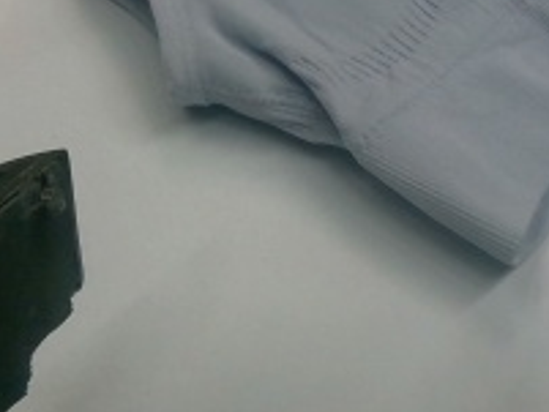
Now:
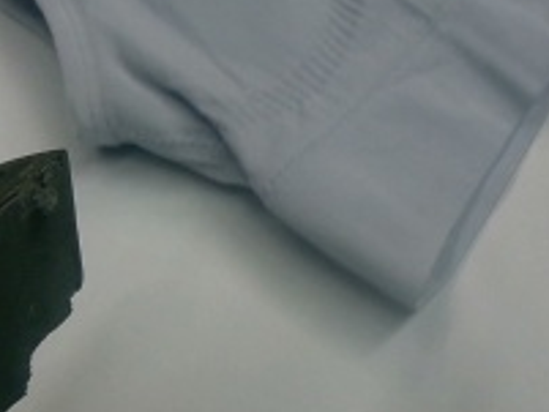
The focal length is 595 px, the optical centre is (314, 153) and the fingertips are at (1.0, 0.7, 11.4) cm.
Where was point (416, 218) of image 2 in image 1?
[509, 182]
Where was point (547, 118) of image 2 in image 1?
out of view
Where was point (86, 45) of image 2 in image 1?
[180, 8]
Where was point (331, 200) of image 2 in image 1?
[425, 157]
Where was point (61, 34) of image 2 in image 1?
out of view
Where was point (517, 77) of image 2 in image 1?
out of view
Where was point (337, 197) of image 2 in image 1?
[430, 155]
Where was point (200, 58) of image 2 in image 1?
[290, 24]
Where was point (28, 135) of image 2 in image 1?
[119, 98]
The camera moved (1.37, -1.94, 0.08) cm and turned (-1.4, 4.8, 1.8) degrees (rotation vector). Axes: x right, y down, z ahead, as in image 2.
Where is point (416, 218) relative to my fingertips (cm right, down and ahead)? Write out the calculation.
Same point in image 1: (509, 182)
Lens distortion: small
Without the rotation = (509, 182) rotated by (1.4, -4.8, -1.8) degrees = (456, 162)
Shift in y = 162 - 218 = -56 px
Pixels from centre = 162 - 153 = 9 px
Depth = (focal length · move down - pixels from centre · move ahead) / shift = (595 · (-1.94) - 9 · 0.08) / (-56) = (-1154.3 - 0.72) / (-56) = -1155.02 / (-56) = 20.6 cm
Right of the camera = (x - centre x) · depth / focal length = (416 - 314) · 20.6 / 595 = 3.5 cm
Down from the camera = (y - centre y) · depth / focal length = (218 - 153) · 20.6 / 595 = 2.3 cm
Offset = (right, down, depth) - fingertips = (3.5, 2.3, 20.6) - (1.0, 0.7, 11.4) = (2.5, 1.6, 9.2) cm
Would closing now pinch that exact spot? no
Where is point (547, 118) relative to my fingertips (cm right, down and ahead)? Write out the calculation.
Same point in image 1: out of view, so can't triangulate
Depth ≈ 26.7 cm
Right of the camera = (x - centre x) · depth / focal length = (547 - 314) · 26.7 / 595 = 10.5 cm
Down from the camera = (y - centre y) · depth / focal length = (118 - 153) · 26.7 / 595 = -1.6 cm
Offset = (right, down, depth) - fingertips = (10.5, -1.6, 26.7) - (1.0, 0.7, 11.4) = (9.5, -2.3, 15.3) cm
Would closing now pinch that exact spot? no
